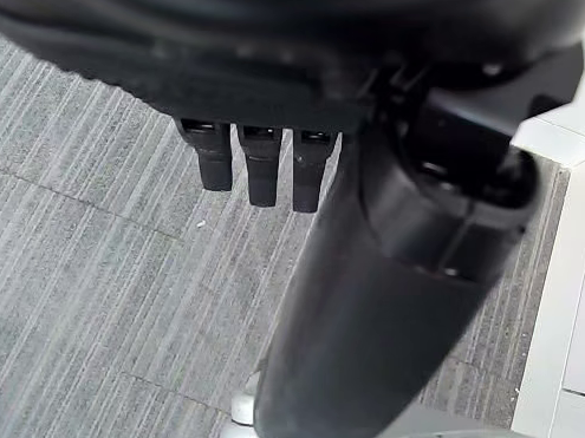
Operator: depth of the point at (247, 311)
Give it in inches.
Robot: 26.2 in
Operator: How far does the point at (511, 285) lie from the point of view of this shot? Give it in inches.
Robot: 25.6 in
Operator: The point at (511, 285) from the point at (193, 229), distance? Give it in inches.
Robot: 24.1 in
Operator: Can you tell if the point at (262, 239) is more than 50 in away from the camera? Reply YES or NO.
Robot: NO
